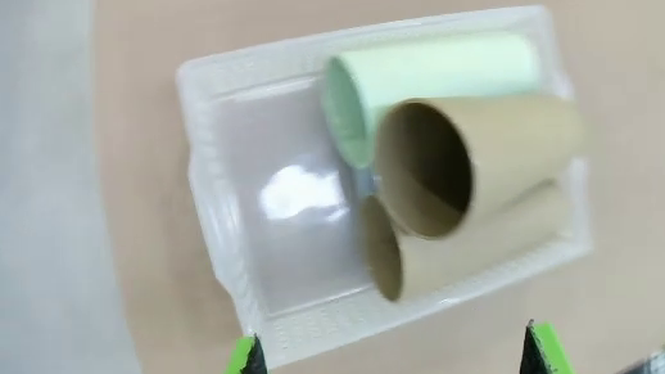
further back: the shallow white lattice-sided plastic basket or the tan cup near (515, 149): shallow white lattice-sided plastic basket
true width of the tan cup near (515, 149) (m): 0.077
the pale mint green matte tumbler z-depth (m): 0.340
